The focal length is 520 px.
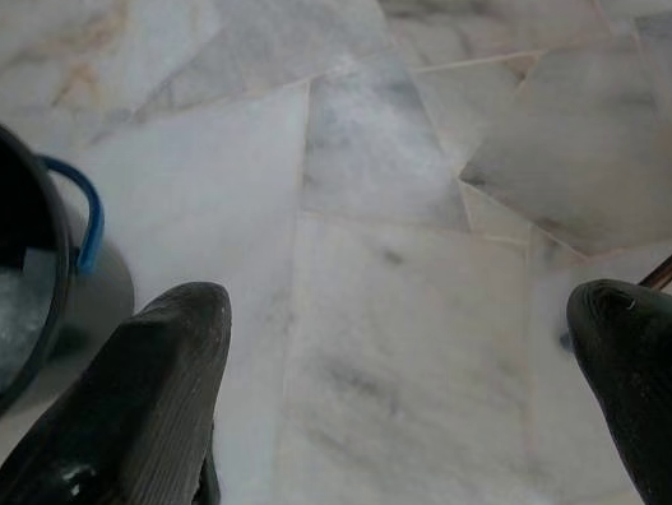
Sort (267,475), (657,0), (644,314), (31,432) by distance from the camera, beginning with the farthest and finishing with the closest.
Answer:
1. (657,0)
2. (267,475)
3. (644,314)
4. (31,432)

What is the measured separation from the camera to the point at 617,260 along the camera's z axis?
2.546 feet

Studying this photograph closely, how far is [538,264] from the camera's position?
0.744 m

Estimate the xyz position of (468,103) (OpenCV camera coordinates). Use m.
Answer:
(0.194, -0.219, 0.767)

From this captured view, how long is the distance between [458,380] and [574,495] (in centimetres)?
22.8

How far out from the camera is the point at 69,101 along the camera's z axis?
0.716 meters

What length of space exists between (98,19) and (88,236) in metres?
0.465

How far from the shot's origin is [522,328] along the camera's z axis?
0.730 metres

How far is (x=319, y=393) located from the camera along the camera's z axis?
2.225 feet

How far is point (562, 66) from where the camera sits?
2.670ft

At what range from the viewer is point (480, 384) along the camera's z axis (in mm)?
710

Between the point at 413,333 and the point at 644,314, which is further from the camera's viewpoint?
the point at 413,333

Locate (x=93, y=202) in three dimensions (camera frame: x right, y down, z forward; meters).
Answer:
(-0.221, -0.046, 0.461)

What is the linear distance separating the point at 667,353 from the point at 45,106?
817mm

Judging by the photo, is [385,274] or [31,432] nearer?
[31,432]

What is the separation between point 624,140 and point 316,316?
1.830 ft

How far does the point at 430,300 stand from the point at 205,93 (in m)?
0.431

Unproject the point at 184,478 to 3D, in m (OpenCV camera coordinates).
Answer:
(-0.022, 0.032, 0.071)

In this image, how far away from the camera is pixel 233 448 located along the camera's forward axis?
655 millimetres

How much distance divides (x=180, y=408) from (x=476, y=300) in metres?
0.691

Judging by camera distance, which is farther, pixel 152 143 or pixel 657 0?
pixel 657 0

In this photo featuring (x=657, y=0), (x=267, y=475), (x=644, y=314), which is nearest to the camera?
(x=644, y=314)

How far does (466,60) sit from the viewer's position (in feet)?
2.555
